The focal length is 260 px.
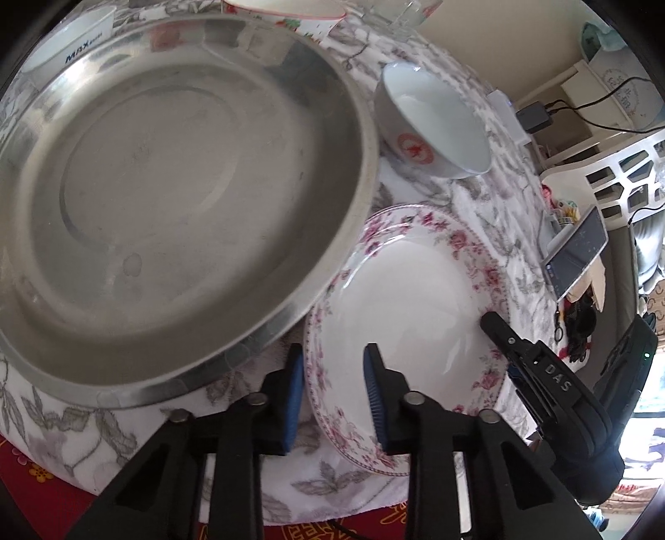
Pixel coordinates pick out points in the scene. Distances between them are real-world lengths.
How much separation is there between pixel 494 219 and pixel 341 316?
20.7 cm

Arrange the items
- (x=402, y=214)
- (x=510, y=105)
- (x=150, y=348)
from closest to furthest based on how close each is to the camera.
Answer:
(x=150, y=348)
(x=402, y=214)
(x=510, y=105)

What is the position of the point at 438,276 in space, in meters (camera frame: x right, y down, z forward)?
(0.081, -0.007, 0.183)

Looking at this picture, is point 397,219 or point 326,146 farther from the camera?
point 397,219

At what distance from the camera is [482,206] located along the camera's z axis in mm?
223

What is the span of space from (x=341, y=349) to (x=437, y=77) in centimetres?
24.3

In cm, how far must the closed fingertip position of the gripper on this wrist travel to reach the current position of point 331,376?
1.8

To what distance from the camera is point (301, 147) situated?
12.3 cm

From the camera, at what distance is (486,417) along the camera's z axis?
6.2 centimetres

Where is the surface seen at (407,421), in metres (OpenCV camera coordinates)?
(0.024, 0.043, 0.069)

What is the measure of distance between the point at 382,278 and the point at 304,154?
9.1 cm

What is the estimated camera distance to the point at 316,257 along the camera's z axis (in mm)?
88

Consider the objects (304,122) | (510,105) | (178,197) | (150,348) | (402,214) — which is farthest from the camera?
(510,105)

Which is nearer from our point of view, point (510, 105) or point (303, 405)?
point (303, 405)

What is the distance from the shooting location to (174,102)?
102mm

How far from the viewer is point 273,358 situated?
13.3 cm

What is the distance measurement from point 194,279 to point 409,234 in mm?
135

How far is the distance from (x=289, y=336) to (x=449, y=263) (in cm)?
13.2

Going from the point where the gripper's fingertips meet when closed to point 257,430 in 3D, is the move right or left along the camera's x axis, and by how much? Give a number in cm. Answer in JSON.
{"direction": "left", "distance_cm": 2.2}

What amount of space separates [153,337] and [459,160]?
0.237 m

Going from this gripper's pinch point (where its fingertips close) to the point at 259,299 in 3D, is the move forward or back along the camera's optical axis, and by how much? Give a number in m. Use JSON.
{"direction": "back", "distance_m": 0.043}

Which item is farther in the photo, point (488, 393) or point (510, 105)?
point (510, 105)

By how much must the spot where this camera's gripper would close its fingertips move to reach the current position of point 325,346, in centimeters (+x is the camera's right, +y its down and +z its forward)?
(-0.3, -0.1, 0.8)

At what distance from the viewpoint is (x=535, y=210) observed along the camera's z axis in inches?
11.62

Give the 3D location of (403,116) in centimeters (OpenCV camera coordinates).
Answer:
(4.4, -10.3, 12.6)

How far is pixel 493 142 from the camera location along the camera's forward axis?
0.889ft

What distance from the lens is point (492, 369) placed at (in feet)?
0.578
